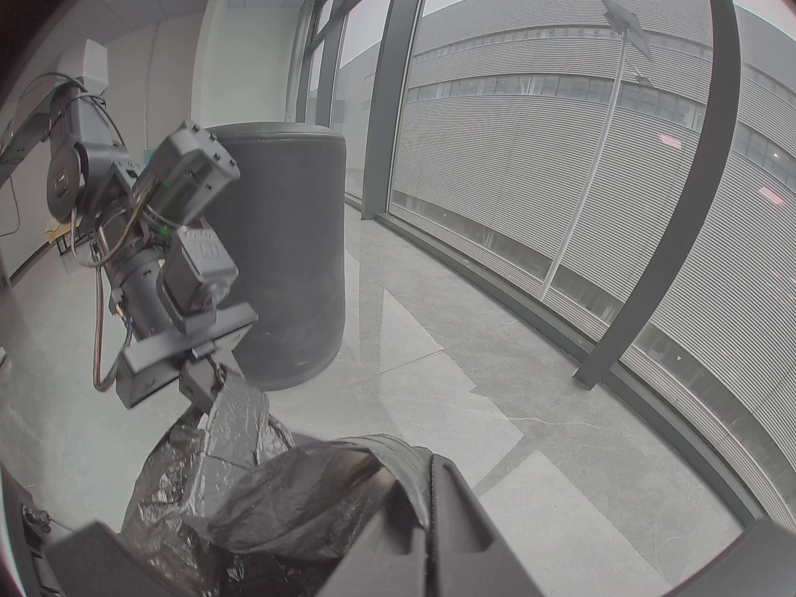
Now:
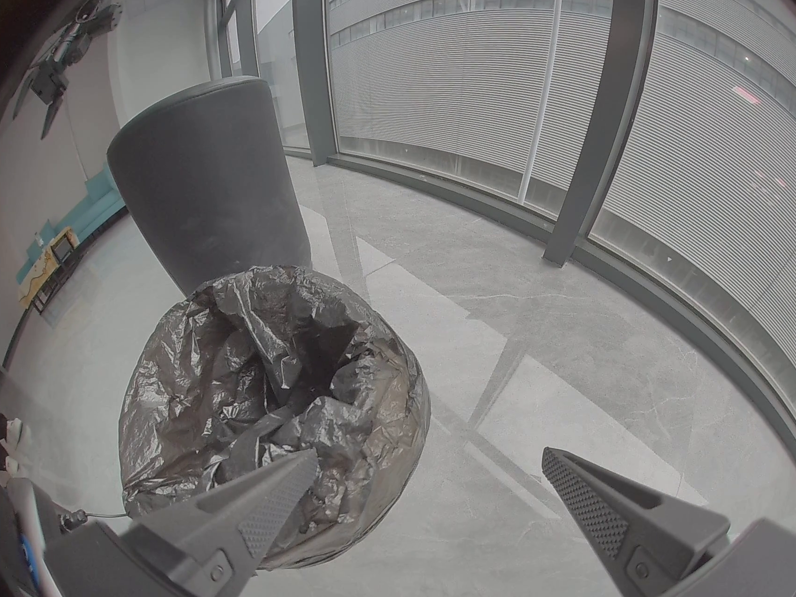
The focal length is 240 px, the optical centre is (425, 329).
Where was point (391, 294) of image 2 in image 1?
[419, 397]
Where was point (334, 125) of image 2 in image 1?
[390, 182]
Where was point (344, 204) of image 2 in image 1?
[384, 272]
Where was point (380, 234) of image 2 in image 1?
[416, 319]
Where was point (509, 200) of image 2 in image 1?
[545, 304]
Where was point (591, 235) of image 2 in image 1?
[622, 356]
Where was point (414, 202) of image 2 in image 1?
[454, 288]
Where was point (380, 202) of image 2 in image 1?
[420, 280]
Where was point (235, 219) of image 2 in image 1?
[276, 291]
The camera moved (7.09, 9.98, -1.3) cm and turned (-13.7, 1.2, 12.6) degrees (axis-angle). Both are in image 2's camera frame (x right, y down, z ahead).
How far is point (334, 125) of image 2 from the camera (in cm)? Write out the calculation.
Same point in image 1: (390, 182)
Lens distortion: too large to triangulate
Estimated depth ~ 111.8 cm
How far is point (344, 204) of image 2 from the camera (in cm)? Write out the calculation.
Same point in image 1: (384, 272)
Lens distortion: too large to triangulate
Estimated depth ~ 84.7 cm
